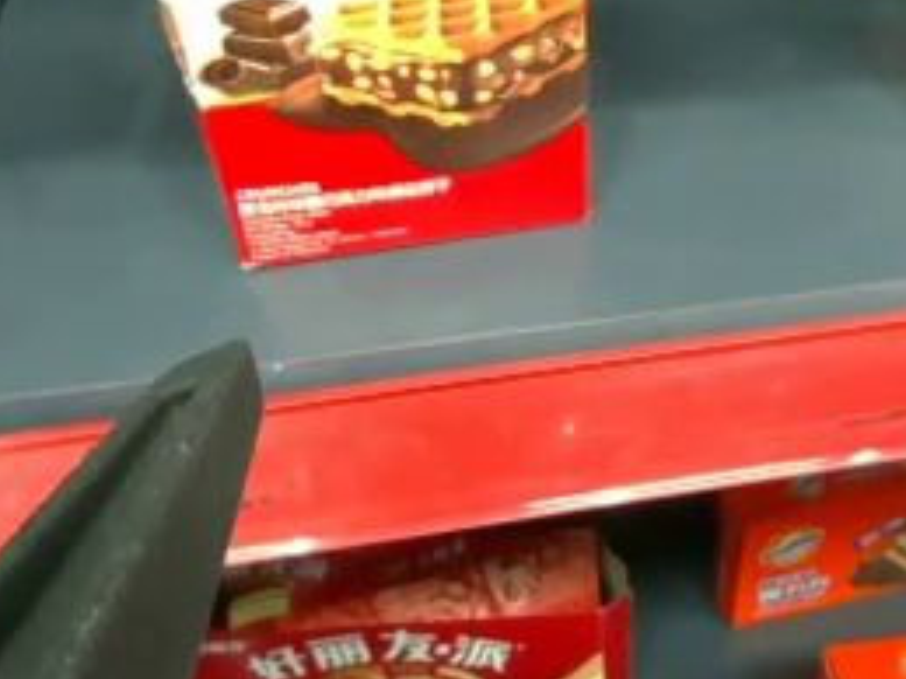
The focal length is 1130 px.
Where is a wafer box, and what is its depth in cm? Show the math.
Location: (386, 1)
Opposite edges: (169, 29), (589, 22)
Size in pixels = √((589 − 169)² + (29 − 22)²) = 420 px
Real size ≈ 10.5 cm
Depth = focal length × real size / size in pixels = 1130 × 10.5 / 420 = 28.2 cm
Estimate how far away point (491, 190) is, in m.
0.316
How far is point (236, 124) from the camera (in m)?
0.290
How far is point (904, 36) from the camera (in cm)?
40.6
